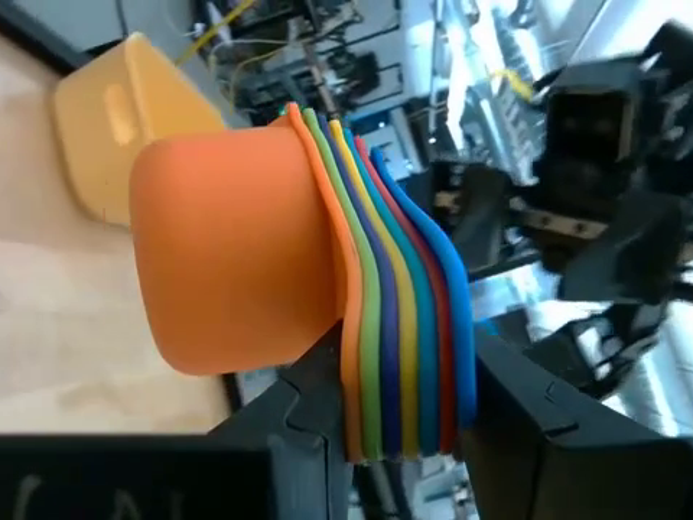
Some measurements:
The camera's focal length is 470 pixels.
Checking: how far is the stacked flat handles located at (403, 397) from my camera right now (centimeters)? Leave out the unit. 8.4
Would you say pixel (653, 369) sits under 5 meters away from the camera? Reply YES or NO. YES
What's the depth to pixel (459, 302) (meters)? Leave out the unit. 0.089
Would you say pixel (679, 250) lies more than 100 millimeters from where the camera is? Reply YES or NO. YES
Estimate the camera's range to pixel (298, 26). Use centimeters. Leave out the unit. 414.8
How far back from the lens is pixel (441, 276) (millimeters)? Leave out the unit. 94
